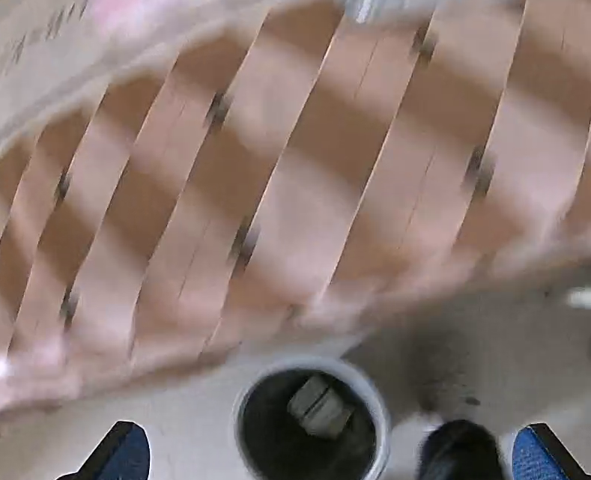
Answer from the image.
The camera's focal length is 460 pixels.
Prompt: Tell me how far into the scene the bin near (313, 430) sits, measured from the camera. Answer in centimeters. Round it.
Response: 76 cm

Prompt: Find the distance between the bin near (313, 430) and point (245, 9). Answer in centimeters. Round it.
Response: 68 cm

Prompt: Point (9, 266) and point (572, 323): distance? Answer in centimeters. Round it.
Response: 96 cm

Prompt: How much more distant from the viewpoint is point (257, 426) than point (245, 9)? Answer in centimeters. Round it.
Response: 43 cm

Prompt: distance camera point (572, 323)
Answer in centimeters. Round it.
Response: 83 cm

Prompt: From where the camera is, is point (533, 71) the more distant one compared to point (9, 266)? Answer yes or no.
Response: No

